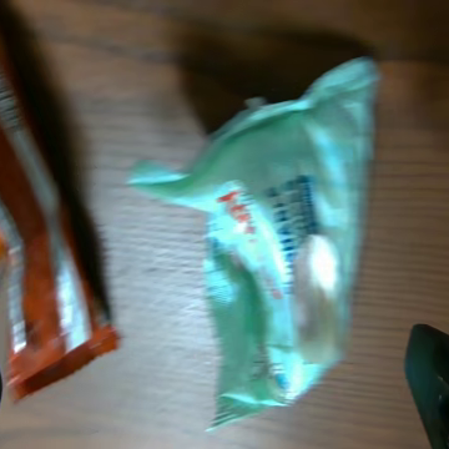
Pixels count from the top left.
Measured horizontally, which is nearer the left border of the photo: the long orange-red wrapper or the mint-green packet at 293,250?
The long orange-red wrapper.

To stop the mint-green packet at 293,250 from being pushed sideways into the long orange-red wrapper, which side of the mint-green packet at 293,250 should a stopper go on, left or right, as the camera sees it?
Left.

